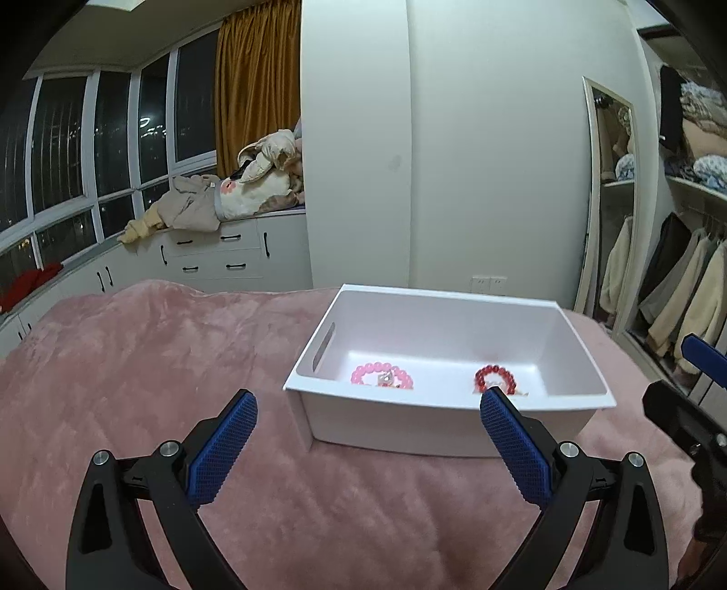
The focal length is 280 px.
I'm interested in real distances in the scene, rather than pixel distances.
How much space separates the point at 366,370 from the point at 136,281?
1.98 metres

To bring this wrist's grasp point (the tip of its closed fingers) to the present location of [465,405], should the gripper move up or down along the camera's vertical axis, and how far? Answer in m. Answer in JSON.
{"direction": "down", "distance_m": 0.031}

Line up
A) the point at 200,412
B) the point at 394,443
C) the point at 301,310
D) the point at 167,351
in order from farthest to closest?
1. the point at 301,310
2. the point at 167,351
3. the point at 200,412
4. the point at 394,443

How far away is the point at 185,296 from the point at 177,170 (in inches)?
76.31

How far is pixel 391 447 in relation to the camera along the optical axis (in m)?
0.25

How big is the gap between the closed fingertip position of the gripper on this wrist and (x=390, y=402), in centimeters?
7.2

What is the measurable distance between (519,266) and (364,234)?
71.0cm

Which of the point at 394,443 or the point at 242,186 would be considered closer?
the point at 394,443

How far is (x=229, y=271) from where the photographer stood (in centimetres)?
146.2

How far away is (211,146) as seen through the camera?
63.20 inches

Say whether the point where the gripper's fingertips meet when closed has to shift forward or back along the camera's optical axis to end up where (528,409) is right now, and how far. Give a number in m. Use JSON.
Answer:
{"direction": "forward", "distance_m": 0.043}

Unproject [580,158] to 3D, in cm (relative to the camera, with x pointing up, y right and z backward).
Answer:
(68.1, 94.1, -81.3)

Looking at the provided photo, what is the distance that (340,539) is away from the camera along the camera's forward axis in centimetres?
18.2

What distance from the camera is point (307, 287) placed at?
4.843 ft

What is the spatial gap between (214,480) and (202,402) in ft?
0.97

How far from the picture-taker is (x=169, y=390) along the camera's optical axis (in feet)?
1.01

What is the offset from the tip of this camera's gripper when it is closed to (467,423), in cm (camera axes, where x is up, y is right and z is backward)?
(-5.5, 8.2, -7.4)

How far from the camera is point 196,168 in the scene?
1.68 metres

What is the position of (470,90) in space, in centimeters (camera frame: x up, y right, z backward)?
(86.0, 40.2, -76.6)

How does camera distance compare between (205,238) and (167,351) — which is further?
(205,238)

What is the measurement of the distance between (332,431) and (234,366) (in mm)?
196

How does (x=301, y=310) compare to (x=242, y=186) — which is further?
(x=242, y=186)

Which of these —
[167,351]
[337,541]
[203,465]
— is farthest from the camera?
[167,351]

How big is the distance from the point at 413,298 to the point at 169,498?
316 millimetres

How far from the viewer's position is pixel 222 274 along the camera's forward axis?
4.832 feet

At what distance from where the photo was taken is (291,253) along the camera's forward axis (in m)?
1.38

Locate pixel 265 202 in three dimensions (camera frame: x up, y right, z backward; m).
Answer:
(0.547, -0.496, -1.238)
